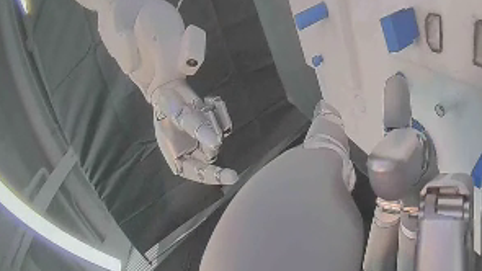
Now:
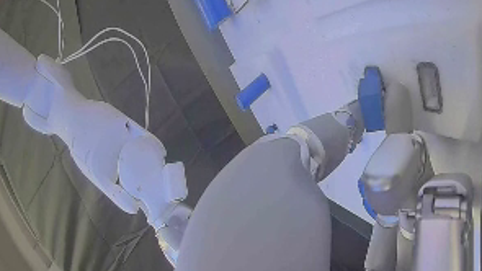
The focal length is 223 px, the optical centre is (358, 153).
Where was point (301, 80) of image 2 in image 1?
[361, 16]
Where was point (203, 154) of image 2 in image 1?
[236, 76]
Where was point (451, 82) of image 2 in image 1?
out of view
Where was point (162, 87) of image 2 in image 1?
[208, 2]
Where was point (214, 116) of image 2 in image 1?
[253, 44]
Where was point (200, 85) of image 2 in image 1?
[244, 10]
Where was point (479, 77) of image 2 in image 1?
out of view
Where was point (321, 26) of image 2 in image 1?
out of view
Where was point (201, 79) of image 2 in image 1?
[247, 4]
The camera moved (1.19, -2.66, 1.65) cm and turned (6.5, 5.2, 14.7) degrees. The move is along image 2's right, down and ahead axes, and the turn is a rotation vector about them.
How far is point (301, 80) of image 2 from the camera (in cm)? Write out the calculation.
Match in image 1: (361, 16)
Lens distortion: too large to triangulate
Estimated depth ≈ 20.1 cm
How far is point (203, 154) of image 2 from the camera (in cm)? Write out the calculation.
Match in image 1: (236, 76)
Lens distortion: too large to triangulate
Estimated depth ≈ 100.2 cm
